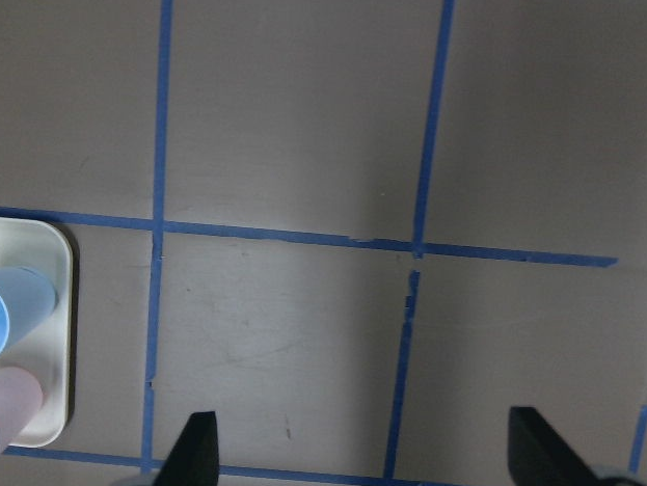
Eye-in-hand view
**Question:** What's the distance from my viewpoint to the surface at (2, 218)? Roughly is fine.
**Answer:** Around 44 cm.

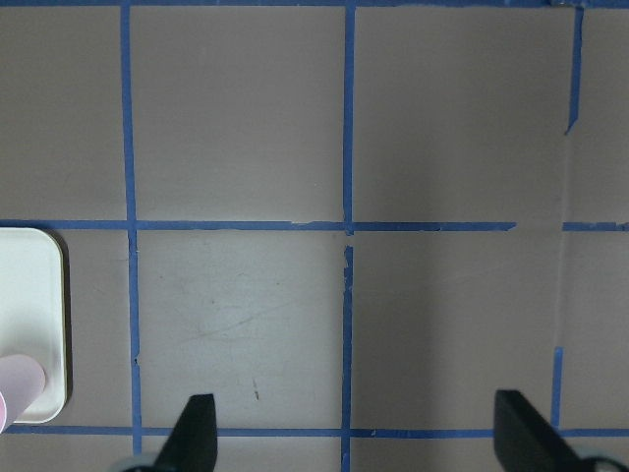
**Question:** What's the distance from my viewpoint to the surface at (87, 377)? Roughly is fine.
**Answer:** Around 53 cm.

